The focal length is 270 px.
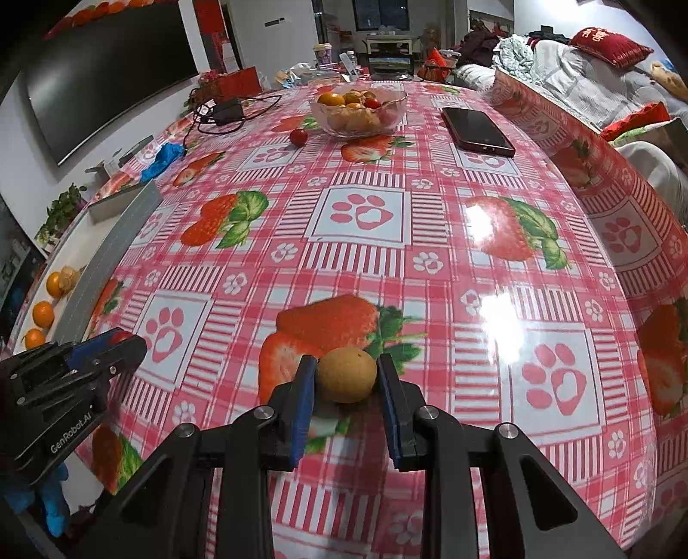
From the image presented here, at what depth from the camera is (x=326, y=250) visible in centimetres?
17.7

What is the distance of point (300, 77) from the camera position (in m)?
0.748

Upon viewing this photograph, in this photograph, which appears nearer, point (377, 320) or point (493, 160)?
point (377, 320)

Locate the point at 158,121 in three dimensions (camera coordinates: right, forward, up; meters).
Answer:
(-1.732, 1.581, 1.592)

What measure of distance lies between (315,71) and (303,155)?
0.855 metres

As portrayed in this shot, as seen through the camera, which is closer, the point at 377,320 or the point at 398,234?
the point at 377,320

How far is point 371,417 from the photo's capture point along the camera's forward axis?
4.51 inches

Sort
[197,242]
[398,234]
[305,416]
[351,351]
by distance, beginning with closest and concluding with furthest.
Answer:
[305,416] < [351,351] < [398,234] < [197,242]

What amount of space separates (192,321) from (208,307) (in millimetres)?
15

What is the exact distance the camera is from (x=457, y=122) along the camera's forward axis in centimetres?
28.5

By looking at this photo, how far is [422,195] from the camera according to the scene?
0.668 ft

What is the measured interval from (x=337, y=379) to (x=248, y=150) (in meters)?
0.335

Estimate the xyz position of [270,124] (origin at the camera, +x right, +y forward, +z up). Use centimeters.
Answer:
(-12.8, 36.3, 28.1)

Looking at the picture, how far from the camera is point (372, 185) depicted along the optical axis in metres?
0.218

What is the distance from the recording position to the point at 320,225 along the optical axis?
19.2 cm

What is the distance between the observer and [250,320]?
0.152m

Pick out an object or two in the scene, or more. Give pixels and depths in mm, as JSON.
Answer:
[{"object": "brown longan", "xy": [346, 375], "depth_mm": 104}]

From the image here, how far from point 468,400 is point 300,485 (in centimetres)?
8.9
